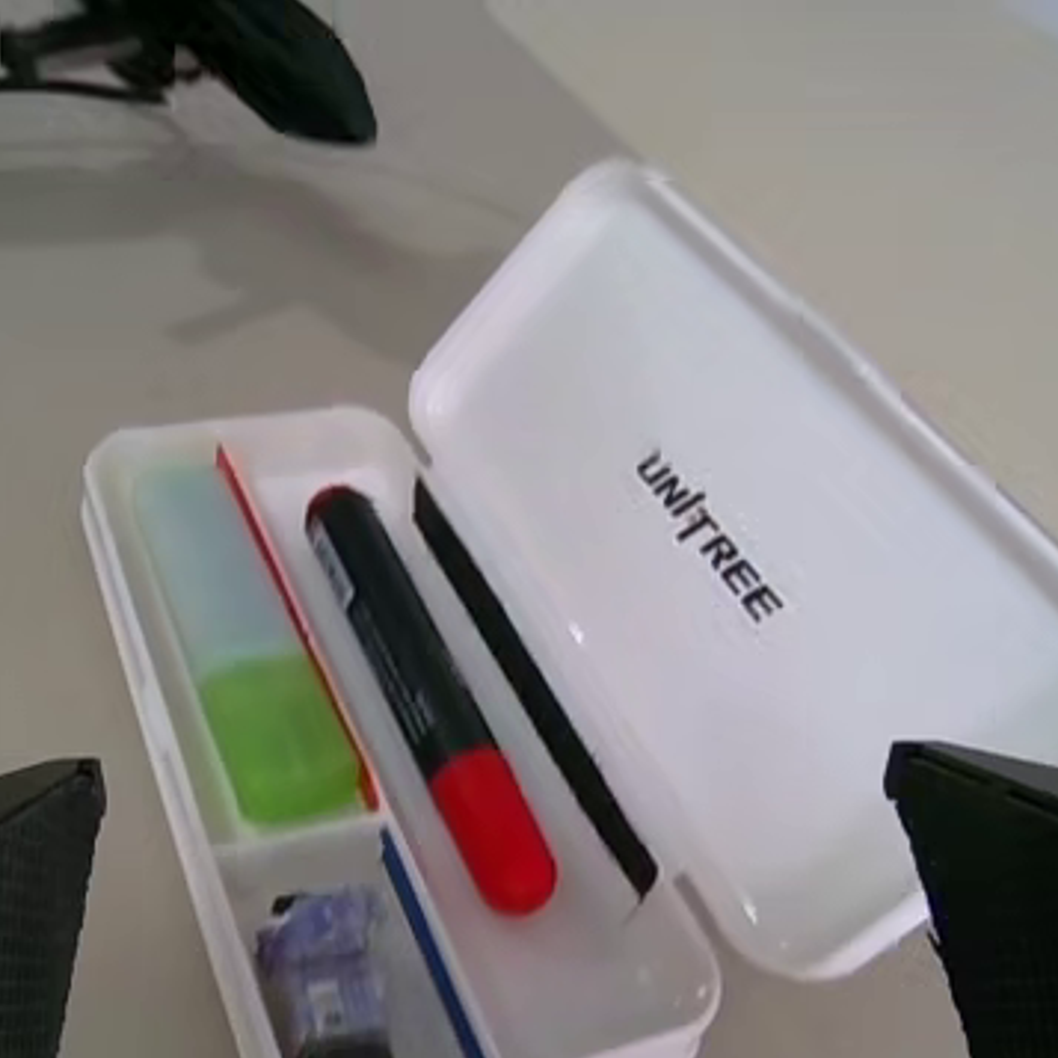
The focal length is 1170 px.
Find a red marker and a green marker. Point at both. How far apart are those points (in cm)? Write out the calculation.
Red marker: pixel (448, 739), depth ~ 25.5 cm
Green marker: pixel (285, 748), depth ~ 24.9 cm
Offset across the image ~ 3.5 cm
Depth offset = 25.5 - 24.9 = 0.6 cm
Straight-line distance = sqrt(offset across the image**2 + depth offset**2) = sqrt(3.5**2 + 0.6**2) = 3.6 cm
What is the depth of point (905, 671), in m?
0.219
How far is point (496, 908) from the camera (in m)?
0.241
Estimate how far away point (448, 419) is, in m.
0.331
